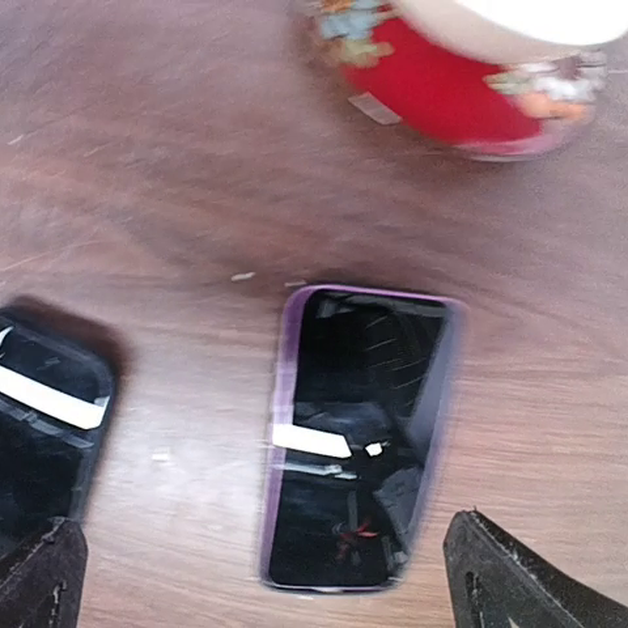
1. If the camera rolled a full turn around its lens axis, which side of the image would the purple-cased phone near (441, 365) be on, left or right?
Right
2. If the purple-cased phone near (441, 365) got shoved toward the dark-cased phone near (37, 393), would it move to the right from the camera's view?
No
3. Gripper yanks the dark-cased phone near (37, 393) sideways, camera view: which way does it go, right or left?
Right
